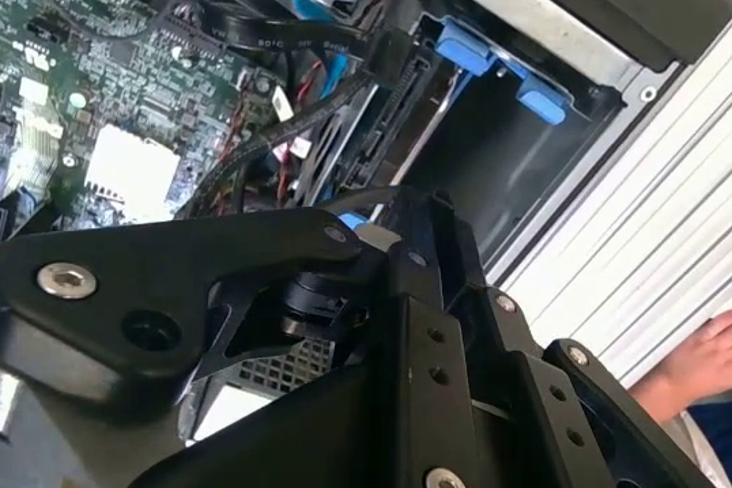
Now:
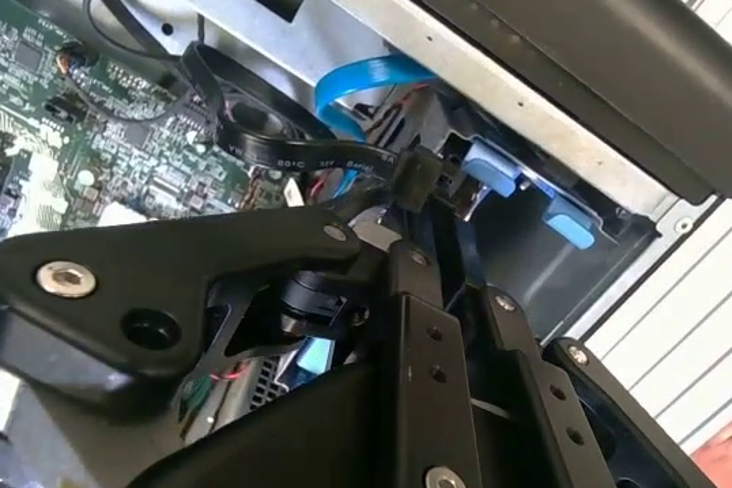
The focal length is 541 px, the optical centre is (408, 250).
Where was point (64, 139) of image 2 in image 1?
[50, 61]
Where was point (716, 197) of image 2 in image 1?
[678, 64]
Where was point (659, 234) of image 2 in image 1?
[625, 104]
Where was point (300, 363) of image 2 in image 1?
hidden
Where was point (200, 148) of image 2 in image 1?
[186, 63]
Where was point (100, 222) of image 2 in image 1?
[96, 145]
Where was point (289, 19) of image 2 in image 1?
out of view
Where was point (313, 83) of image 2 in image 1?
out of view
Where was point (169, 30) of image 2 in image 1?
out of view
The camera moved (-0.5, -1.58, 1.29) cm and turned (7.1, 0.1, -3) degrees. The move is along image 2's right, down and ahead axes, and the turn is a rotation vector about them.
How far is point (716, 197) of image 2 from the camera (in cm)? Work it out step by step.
Match in image 1: (678, 64)
Lens distortion: small
With the camera's turn undone = (678, 64) rotated by (-7.1, -0.1, 3) degrees = (676, 150)
Parallax in y = 150 − 197 = -47 px
Pixels from centre = 150 − 250 = -100 px
Depth = (focal length × move down − pixels from centre × move ahead) ÷ parallax = (541 × (-1.58) − (-100) × 1.29) ÷ (-47) = (-854.78 − (-129)) ÷ (-47) = -725.78 ÷ (-47) = 15.4 cm
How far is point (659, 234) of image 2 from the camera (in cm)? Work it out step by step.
Match in image 1: (625, 104)
Lens distortion: small
With the camera's turn undone = (625, 104) rotated by (-7.1, -0.1, 3) degrees = (624, 185)
Parallax in y = 185 − 234 = -49 px
Pixels from centre = 185 − 250 = -65 px
Depth = (focal length × move down − pixels from centre × move ahead) ÷ parallax = (541 × (-1.58) − (-65) × 1.29) ÷ (-49) = (-854.78 − (-83.85)) ÷ (-49) = -770.93 ÷ (-49) = 15.7 cm
